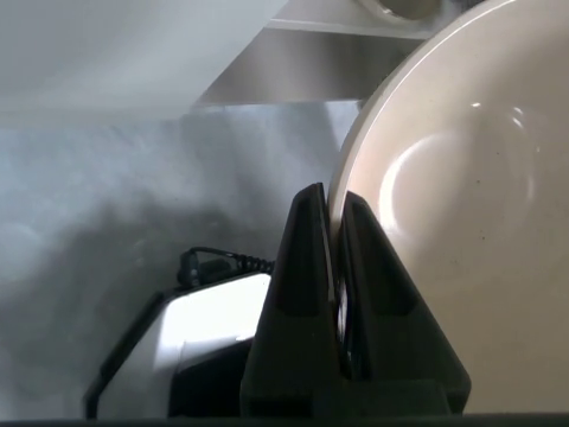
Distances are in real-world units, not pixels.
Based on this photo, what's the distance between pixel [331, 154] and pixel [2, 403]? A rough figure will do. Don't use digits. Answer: Seven hundred sixty-three millimetres
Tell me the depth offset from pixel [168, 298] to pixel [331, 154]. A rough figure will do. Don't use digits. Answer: Three hundred seventy-nine millimetres
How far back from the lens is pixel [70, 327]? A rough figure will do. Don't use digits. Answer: Six hundred seventy-three millimetres
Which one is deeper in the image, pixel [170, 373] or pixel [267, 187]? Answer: Pixel [267, 187]
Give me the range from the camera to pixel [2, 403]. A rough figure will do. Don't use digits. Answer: Six hundred thirty-nine millimetres
